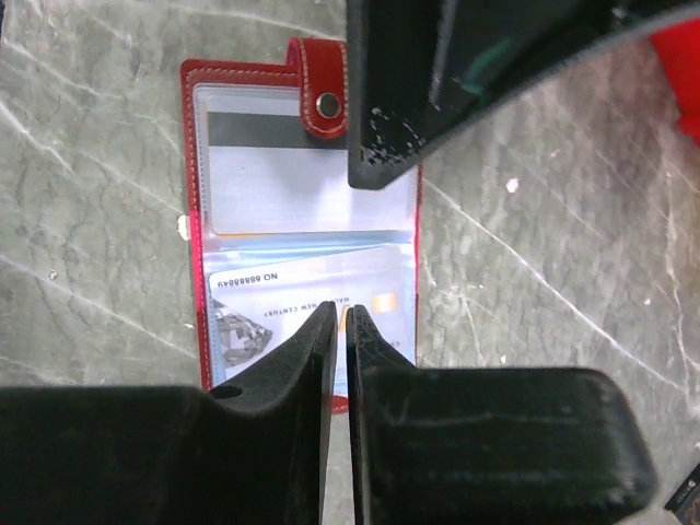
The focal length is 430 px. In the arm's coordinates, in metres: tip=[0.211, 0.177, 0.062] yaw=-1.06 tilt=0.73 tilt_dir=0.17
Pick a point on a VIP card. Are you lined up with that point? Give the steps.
VIP card: pixel (273, 294)
Where the gripper would land, going straight down: (322, 278)
Offset right in the picture ~ -0.021 m
Offset up in the picture ~ -0.005 m
Picture right, in the arm's axes = (cos(yaw), sin(yaw)) = (cos(-1.06), sin(-1.06)) = (0.489, -0.872)
Picture up, in the arm's axes = (-sin(yaw), cos(yaw)) = (0.872, 0.489)
Move = offset right * picture right + offset up * picture up = -0.021 * (0.489, -0.872) + (-0.005) * (0.872, 0.489) = (-0.015, 0.016) m
Goal = tip + move = (0.211, 0.177) + (-0.015, 0.016) = (0.196, 0.193) m
Distance to move = sqrt((-0.015)**2 + 0.016**2) = 0.022 m
Lined up (within 0.02 m)? 0.022 >= 0.02, so no
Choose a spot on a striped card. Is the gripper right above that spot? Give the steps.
Striped card: pixel (286, 181)
Where the gripper would land, going straight down: (322, 278)
Offset right in the picture ~ -0.015 m
Offset up in the picture ~ 0.043 m
Picture right, in the arm's axes = (cos(yaw), sin(yaw)) = (cos(-1.06), sin(-1.06)) = (0.489, -0.872)
Picture up, in the arm's axes = (-sin(yaw), cos(yaw)) = (0.872, 0.489)
Move = offset right * picture right + offset up * picture up = -0.015 * (0.489, -0.872) + 0.043 * (0.872, 0.489) = (0.030, 0.034) m
Goal = tip + move = (0.211, 0.177) + (0.030, 0.034) = (0.241, 0.211) m
Distance to move = sqrt(0.030**2 + 0.034**2) = 0.045 m
Lined up (within 0.02 m)? 0.045 >= 0.02, so no
